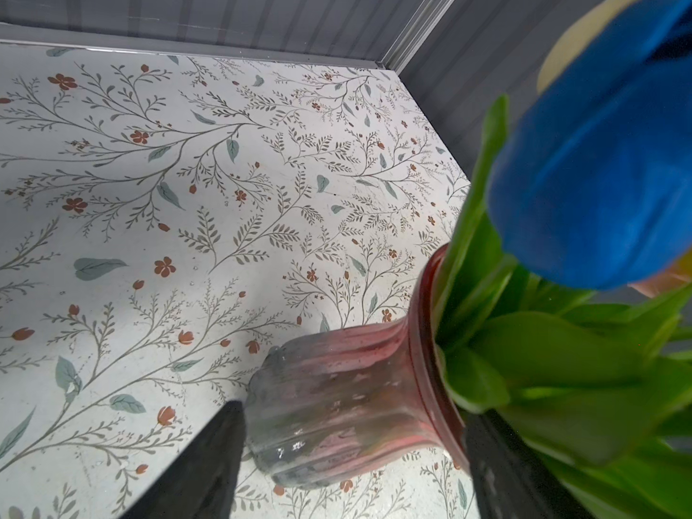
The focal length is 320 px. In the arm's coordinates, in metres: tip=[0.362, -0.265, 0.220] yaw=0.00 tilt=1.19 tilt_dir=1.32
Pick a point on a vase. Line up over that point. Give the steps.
Vase: at (349, 401)
Where the gripper would land: (206, 459)
Error right in the image ≈ 0.040 m
Error up in the image ≈ 0.018 m
Image right, in the arm's axes = (cos(yaw), sin(yaw)) = (cos(0.00), sin(0.00)) = (1.000, 0.000)
Image up, in the arm's axes = (-sin(yaw), cos(yaw)) = (0.000, 1.000)
Move = error right · image right + error up · image up = 0.040 · (1.000, 0.000) + 0.018 · (0.000, 1.000) = (0.040, 0.018) m
Target = tip + move = (0.362, -0.265) + (0.040, 0.018) = (0.402, -0.247) m
Distance to move = √(0.040² + 0.018²) = 0.044 m
Lined up before the move (within 0.02 m)? 0.044 ≥ 0.02, so no
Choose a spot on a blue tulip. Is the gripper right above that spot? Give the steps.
Blue tulip: at (649, 141)
Where the gripper would land: (206, 459)
Error right in the image ≈ -0.010 m (as if seen from straight overhead; perspective puts the point's pixel right of the landing spot)
Error up in the image ≈ 0.017 m
Image right, in the arm's axes = (cos(yaw), sin(yaw)) = (cos(0.00), sin(0.00)) = (1.000, 0.000)
Image up, in the arm's axes = (-sin(yaw), cos(yaw)) = (0.000, 1.000)
Move = error right · image right + error up · image up = -0.010 · (1.000, 0.000) + 0.017 · (0.000, 1.000) = (-0.010, 0.017) m
Target = tip + move = (0.362, -0.265) + (-0.010, 0.017) = (0.352, -0.248) m
Distance to move = √((-0.010)² + 0.017²) = 0.01972 m
Lined up (within 0.02 m)? 0.01972 < 0.02, so yes
